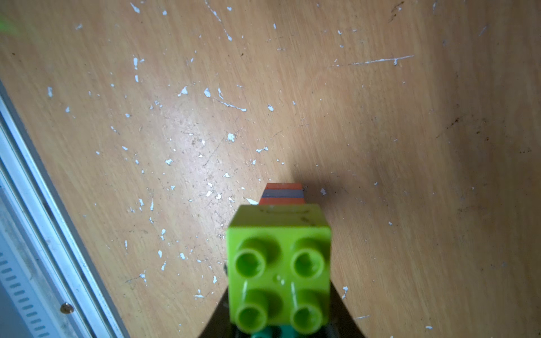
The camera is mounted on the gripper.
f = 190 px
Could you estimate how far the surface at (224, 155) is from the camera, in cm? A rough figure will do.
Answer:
21
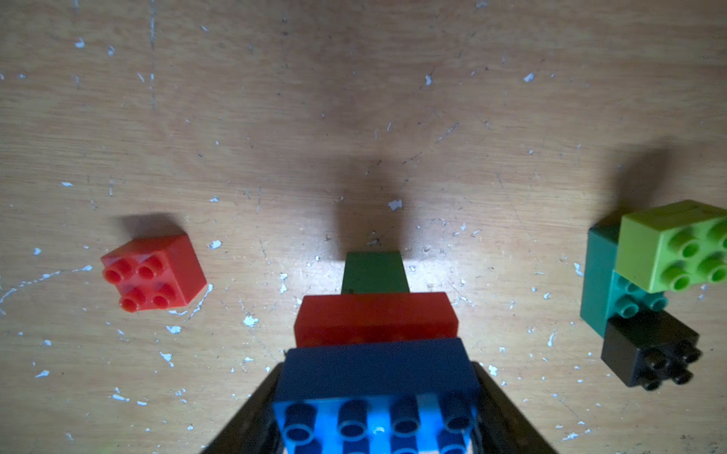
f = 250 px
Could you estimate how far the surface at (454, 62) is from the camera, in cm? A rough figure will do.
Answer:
11
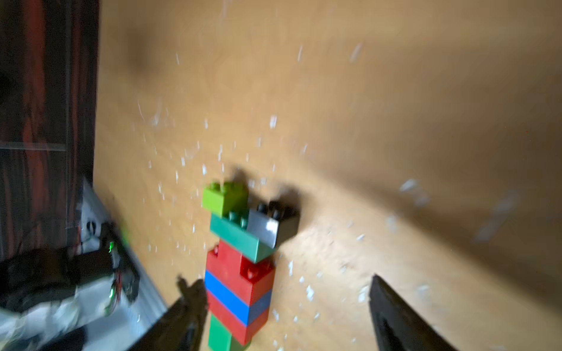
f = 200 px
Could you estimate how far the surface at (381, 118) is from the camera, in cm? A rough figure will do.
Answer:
13
